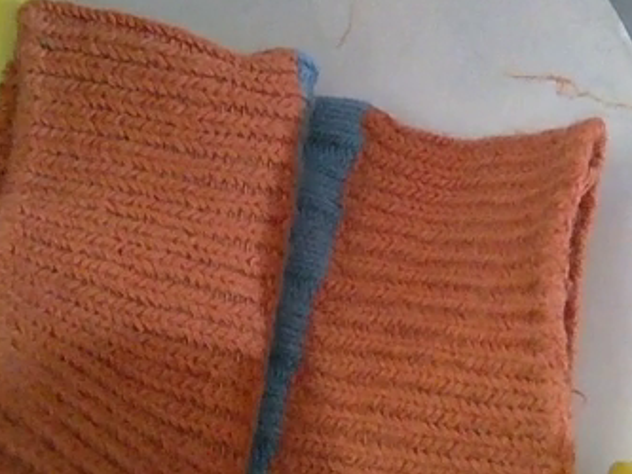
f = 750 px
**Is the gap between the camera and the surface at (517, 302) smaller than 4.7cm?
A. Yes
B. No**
B

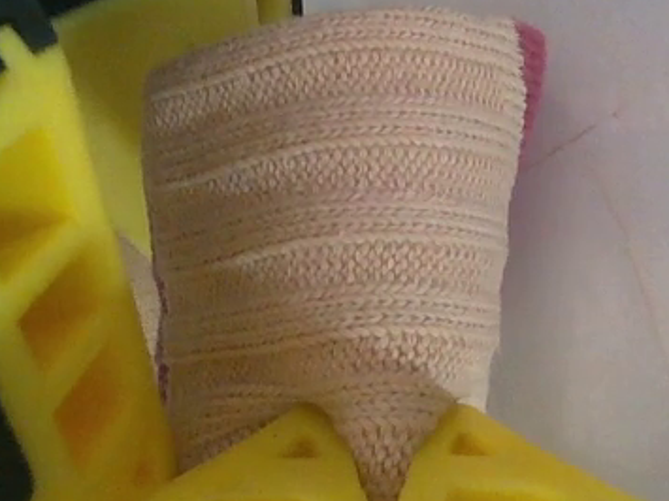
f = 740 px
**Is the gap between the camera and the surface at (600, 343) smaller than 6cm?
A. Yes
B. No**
B

